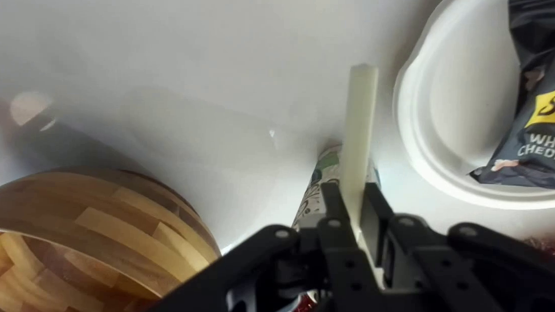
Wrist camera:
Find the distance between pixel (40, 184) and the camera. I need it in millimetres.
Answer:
~338 millimetres
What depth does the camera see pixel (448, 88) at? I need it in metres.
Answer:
~0.288 metres
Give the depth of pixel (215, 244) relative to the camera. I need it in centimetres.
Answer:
~40.3 centimetres
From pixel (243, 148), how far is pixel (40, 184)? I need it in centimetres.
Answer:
~18.7 centimetres
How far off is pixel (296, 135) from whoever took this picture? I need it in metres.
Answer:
~0.356 metres
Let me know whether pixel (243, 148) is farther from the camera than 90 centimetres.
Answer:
no
